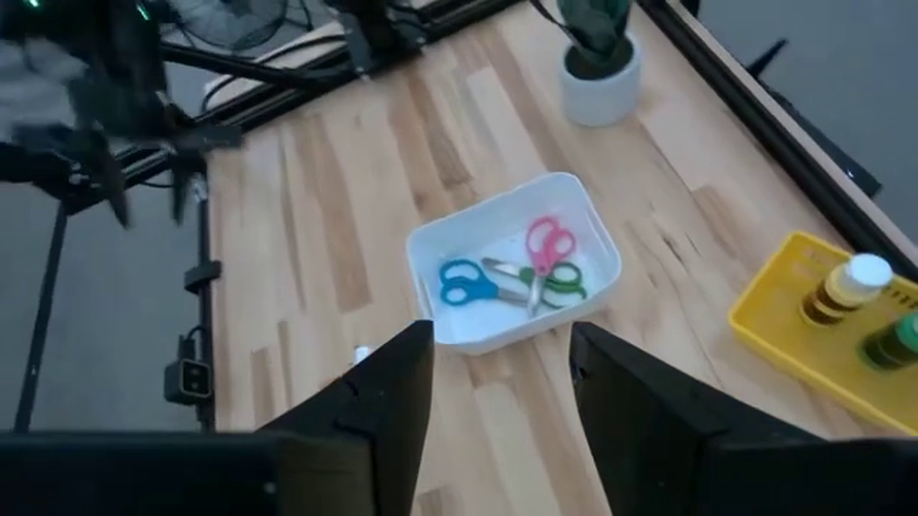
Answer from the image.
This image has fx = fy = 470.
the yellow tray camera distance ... 17 inches
